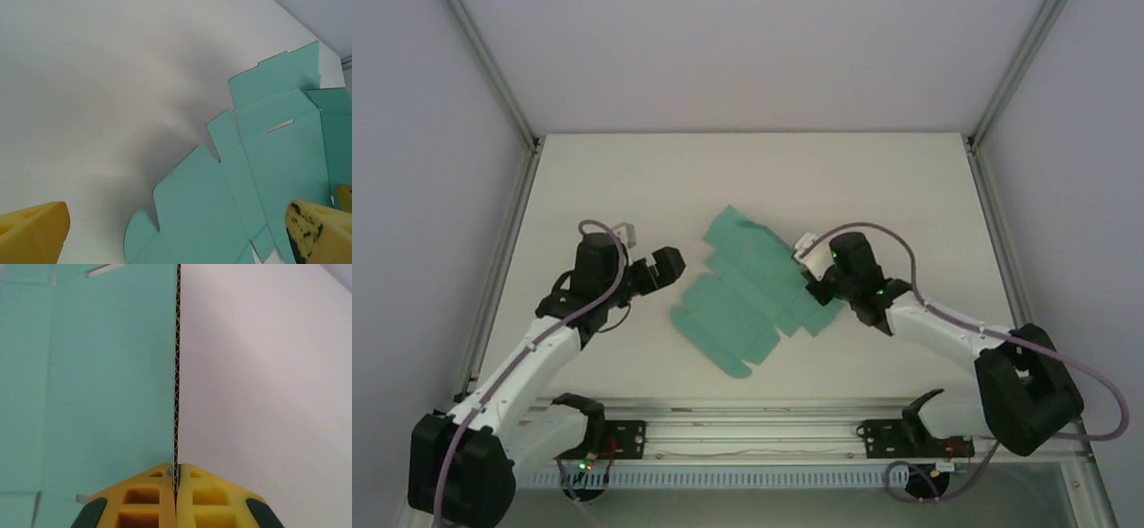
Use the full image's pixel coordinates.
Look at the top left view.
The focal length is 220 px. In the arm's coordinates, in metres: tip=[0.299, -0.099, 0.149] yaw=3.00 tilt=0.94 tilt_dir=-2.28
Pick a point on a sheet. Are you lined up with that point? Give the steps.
Sheet: pixel (264, 181)
Spot straight below the gripper: (90, 203)
Gap right in the image ≈ 0.195 m
Gap up in the image ≈ 0.025 m
Image right, in the arm's axes = (cos(yaw), sin(yaw)) = (cos(3.00), sin(3.00)) = (-0.990, 0.141)
Image up, in the arm's axes = (-sin(yaw), cos(yaw)) = (-0.141, -0.990)
Move = gap right · image right + gap up · image up = 0.195 · (-0.990, 0.141) + 0.025 · (-0.141, -0.990) = (-0.197, 0.003) m
Target = tip + move = (0.299, -0.099) + (-0.197, 0.003) = (0.102, -0.096) m
Length of the move = √((-0.197)² + 0.003²) = 0.197 m
Lined up (within 0.02 m)? 0.197 ≥ 0.02, so no
